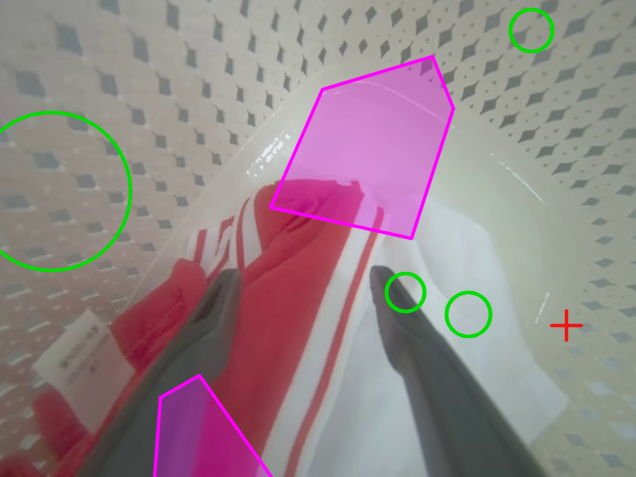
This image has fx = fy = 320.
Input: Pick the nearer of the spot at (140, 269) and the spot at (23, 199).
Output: the spot at (23, 199)
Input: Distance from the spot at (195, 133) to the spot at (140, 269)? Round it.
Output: ~7 centimeters
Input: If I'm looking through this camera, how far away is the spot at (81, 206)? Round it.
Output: ~11 centimeters
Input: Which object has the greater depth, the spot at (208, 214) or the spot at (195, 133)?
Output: the spot at (208, 214)
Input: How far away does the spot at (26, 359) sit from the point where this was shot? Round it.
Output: ~11 centimeters
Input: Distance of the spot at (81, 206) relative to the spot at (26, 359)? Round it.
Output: ~6 centimeters
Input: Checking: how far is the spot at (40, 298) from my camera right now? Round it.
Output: ~11 centimeters
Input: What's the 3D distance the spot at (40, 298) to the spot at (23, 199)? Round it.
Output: ~4 centimeters
